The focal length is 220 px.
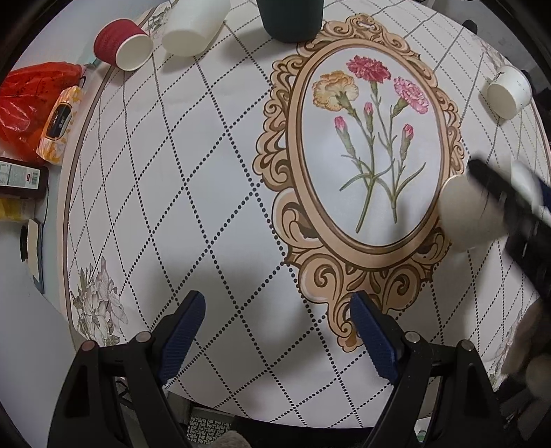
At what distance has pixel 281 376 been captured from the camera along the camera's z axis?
0.310m

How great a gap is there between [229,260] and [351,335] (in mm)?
234

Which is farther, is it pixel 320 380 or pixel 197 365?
pixel 197 365

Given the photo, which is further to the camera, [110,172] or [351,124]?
[110,172]

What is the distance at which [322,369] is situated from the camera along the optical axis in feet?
0.991

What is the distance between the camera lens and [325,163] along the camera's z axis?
0.318 metres

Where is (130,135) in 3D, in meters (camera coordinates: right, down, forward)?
(-0.322, -0.202, 0.369)

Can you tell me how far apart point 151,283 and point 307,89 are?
0.454m

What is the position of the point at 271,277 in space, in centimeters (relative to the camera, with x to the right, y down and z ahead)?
(-0.7, 8.1, 32.1)

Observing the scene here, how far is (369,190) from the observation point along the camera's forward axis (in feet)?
1.009

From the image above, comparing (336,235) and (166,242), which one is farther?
(166,242)

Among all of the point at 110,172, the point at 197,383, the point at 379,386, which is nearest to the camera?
the point at 379,386

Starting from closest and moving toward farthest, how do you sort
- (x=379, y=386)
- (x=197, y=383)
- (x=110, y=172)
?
(x=379, y=386) → (x=197, y=383) → (x=110, y=172)

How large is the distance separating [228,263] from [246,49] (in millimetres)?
434

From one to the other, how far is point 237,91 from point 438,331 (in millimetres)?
580

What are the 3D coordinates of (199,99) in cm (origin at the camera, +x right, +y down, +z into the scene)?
(-14.7, -24.4, 35.1)

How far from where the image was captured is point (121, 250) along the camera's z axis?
359 mm

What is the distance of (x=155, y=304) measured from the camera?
34.4 centimetres

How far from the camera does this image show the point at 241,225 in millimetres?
330

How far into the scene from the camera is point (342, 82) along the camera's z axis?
31.5cm

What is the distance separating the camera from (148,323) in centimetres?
34.5

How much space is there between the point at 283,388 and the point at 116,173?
0.552m

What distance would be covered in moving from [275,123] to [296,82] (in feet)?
0.320
